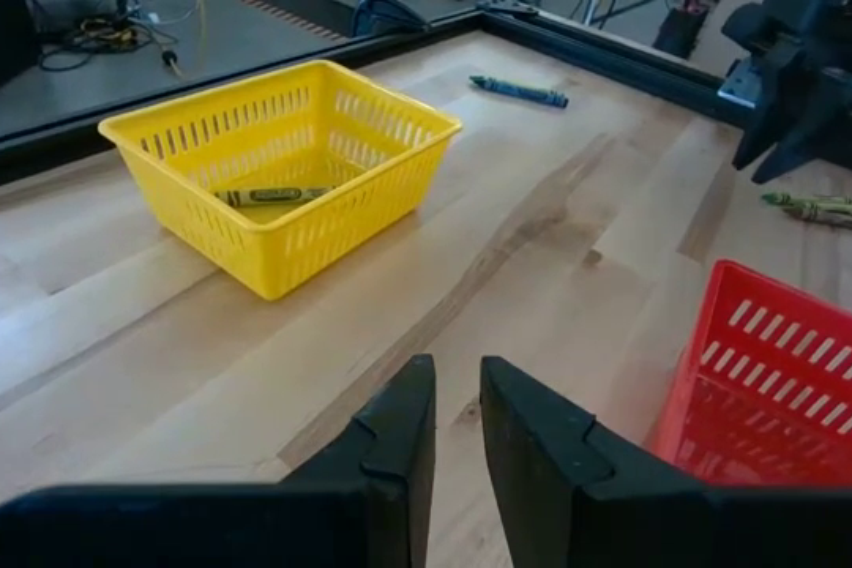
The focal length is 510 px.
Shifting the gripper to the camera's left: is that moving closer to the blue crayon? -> No
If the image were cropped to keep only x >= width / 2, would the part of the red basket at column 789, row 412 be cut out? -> No
